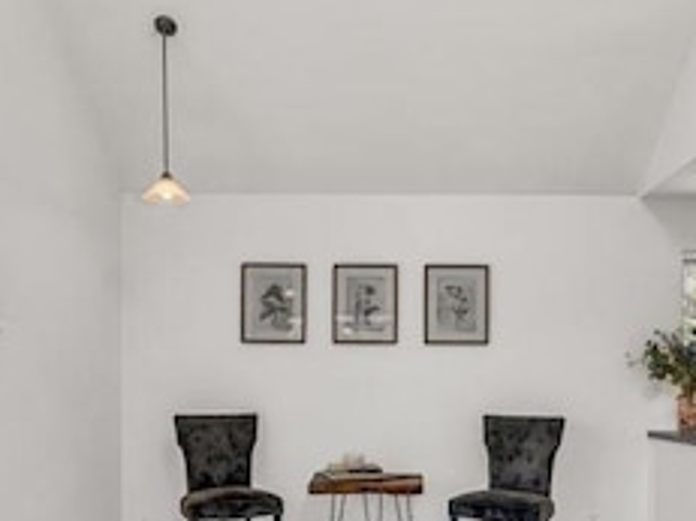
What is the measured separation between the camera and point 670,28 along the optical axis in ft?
16.2

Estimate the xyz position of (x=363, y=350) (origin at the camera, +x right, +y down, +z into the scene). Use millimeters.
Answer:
(109, 620, 6107)

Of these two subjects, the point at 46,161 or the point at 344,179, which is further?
the point at 344,179

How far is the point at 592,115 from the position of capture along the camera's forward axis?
5.51 m

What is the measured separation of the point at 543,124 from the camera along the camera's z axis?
5601 millimetres

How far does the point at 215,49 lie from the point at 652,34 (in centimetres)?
235

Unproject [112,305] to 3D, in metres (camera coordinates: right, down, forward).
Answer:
(-1.52, 0.32, 6.05)

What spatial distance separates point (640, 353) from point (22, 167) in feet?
12.8

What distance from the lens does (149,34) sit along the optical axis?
5157mm

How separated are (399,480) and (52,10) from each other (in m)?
3.21

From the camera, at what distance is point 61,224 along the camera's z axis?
5.17 metres

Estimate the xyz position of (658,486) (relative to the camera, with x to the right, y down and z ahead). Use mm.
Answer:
(1999, 1458, 5705)

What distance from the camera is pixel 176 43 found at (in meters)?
5.21

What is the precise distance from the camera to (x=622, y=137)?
18.5 ft

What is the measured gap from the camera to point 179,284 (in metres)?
6.21

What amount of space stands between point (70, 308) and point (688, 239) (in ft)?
13.0

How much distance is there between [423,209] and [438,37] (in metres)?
1.40

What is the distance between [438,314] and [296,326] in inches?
37.3

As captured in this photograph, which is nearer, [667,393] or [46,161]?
[46,161]

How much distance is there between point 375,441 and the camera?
19.7 feet
